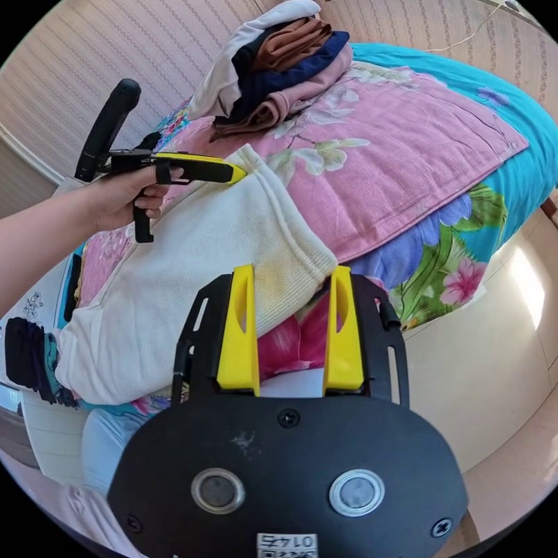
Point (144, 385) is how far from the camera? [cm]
29.7
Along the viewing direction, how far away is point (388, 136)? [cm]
23.1
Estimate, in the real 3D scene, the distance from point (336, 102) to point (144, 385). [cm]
74.2
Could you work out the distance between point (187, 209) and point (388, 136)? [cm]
38.7
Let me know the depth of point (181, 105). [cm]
139.5
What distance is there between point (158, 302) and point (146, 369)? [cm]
13.4
